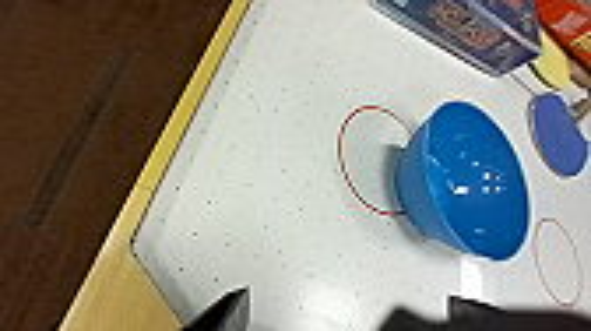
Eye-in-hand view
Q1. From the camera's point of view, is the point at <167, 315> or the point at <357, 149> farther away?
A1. The point at <357, 149>

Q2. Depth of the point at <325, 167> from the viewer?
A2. 31.0 cm

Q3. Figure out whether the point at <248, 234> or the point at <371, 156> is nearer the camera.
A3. The point at <248, 234>

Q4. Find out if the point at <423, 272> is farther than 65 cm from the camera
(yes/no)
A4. No

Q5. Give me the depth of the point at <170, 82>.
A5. 104.5 cm

